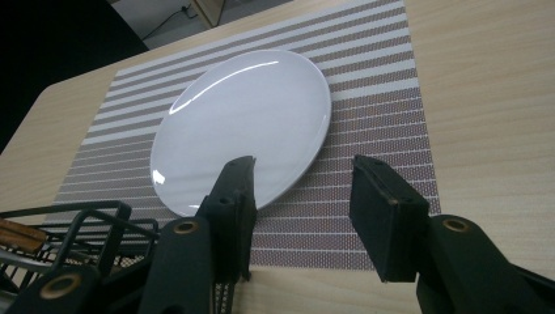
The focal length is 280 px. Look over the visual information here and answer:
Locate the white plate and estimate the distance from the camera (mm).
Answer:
(242, 123), 298 mm

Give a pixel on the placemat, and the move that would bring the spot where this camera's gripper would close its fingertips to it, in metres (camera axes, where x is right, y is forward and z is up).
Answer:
[393,98], offset (0.093, 0.136, 0.061)

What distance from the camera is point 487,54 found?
9.23 inches

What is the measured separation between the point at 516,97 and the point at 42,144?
2.041ft

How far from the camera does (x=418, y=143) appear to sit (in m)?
0.221

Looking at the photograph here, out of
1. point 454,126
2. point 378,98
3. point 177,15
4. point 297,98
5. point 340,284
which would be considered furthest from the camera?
point 177,15

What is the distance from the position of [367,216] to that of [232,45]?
358mm

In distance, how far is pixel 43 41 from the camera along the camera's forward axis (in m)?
1.167

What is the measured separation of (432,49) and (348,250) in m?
0.197

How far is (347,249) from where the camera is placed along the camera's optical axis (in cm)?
20.3

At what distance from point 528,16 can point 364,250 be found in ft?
0.787

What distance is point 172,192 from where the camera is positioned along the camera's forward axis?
281 mm

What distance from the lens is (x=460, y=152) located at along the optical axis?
0.205 metres

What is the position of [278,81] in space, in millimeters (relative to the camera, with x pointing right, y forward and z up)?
(1, 304, 82)

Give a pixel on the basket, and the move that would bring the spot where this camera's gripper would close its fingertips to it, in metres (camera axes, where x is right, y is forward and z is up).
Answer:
(72, 229), offset (-0.078, -0.017, -0.016)

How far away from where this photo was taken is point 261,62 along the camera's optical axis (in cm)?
32.1

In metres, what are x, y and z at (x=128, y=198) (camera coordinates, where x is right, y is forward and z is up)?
(-0.168, 0.320, -0.045)

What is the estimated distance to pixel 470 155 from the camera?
20.1cm

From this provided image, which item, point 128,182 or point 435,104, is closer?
point 435,104

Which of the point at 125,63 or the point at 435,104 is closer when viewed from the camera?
the point at 435,104
